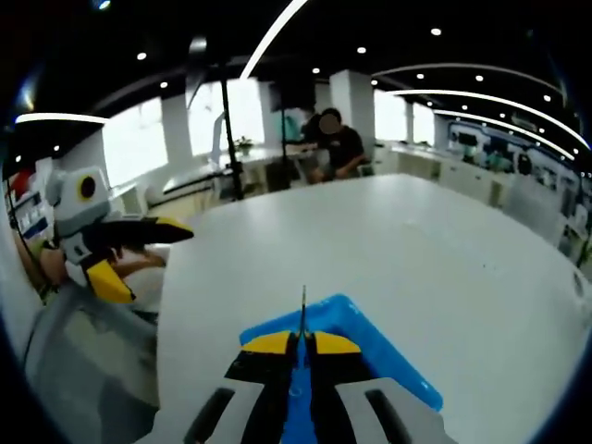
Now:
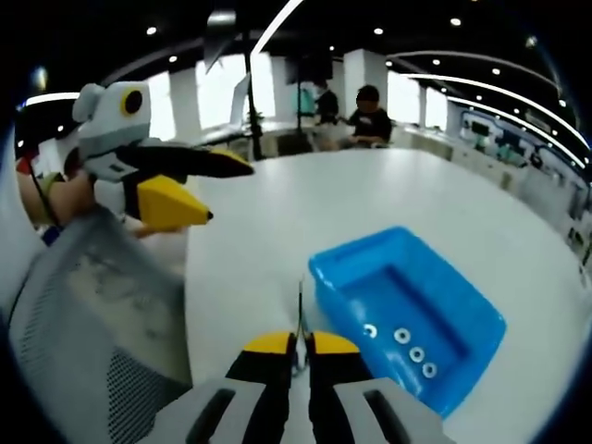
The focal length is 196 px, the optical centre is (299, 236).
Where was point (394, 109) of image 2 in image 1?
[381, 128]
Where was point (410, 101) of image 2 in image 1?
[397, 118]
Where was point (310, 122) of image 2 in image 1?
[295, 150]
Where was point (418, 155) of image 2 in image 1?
[404, 181]
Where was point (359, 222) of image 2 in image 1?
[317, 276]
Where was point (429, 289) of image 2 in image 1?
[370, 356]
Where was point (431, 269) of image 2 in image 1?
[370, 339]
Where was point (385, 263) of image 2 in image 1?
[330, 326]
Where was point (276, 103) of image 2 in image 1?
[264, 129]
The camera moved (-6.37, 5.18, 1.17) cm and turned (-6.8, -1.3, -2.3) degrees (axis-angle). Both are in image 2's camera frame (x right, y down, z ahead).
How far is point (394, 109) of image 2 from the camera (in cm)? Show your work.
Match in image 1: (381, 128)
Lens distortion: too large to triangulate
Estimated depth: about 365.3 cm
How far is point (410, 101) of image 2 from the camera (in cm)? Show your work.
Match in image 1: (397, 118)
Lens distortion: too large to triangulate
Estimated depth: about 359.0 cm
